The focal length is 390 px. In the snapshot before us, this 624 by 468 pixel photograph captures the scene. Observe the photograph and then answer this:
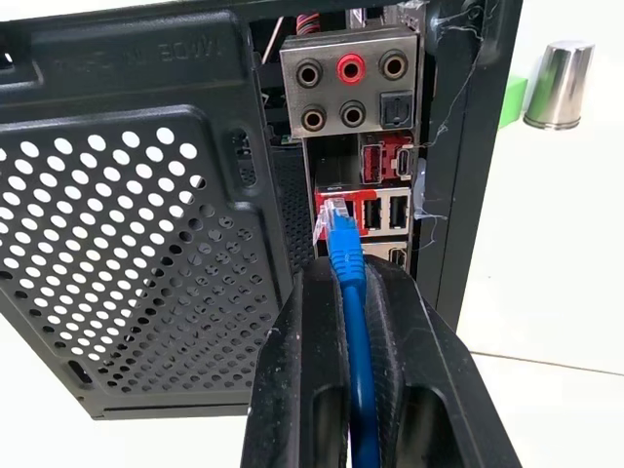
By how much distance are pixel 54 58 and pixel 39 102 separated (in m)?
0.015

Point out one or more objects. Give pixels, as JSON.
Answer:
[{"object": "blue ethernet cable", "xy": [350, 293]}]

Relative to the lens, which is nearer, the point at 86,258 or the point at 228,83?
the point at 228,83

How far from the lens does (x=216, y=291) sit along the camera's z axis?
0.495 ft

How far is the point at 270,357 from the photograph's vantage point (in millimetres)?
64

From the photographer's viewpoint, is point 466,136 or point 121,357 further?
point 121,357

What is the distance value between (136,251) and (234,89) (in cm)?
7.1

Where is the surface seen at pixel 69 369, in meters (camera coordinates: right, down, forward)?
(-0.115, 0.065, 0.182)

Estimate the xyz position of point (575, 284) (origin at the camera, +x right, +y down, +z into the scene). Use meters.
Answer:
(0.177, 0.033, 0.250)

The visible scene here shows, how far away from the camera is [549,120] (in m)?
0.464

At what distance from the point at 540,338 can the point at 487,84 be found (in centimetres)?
17.8

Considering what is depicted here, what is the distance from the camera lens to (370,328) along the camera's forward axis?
75 mm

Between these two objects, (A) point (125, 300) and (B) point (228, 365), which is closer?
(A) point (125, 300)

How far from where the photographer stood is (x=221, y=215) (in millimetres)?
128

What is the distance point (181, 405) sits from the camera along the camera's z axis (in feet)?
0.649

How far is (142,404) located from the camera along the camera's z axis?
19.7cm

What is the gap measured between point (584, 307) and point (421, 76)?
0.210 m

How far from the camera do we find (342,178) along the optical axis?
129 mm
